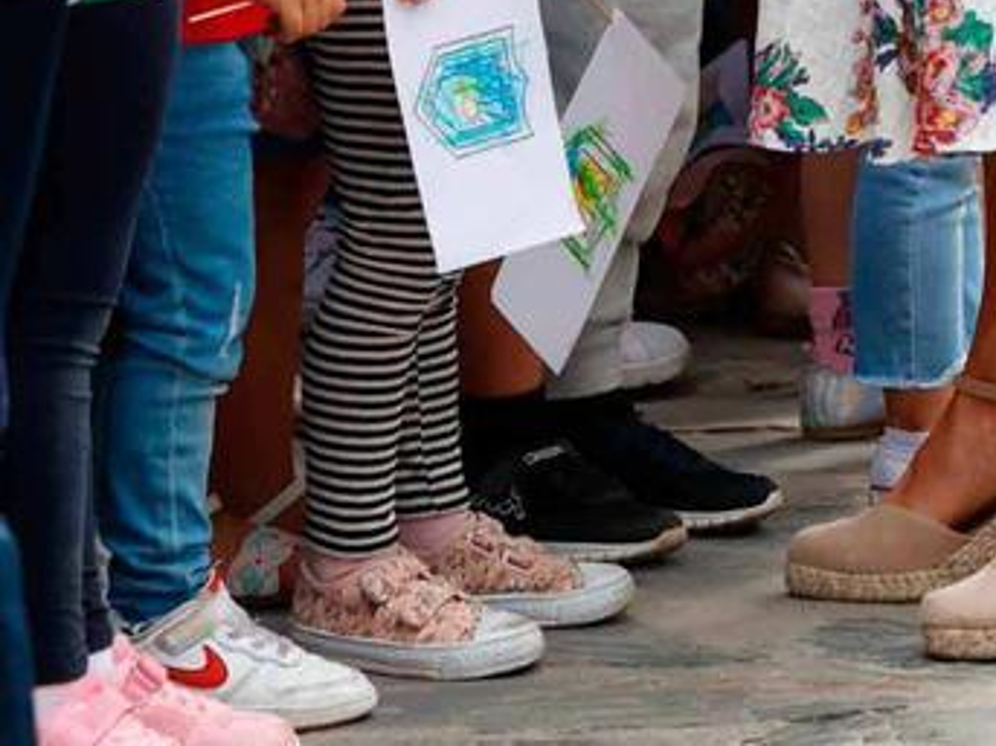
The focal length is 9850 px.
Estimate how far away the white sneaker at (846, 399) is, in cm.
818.7
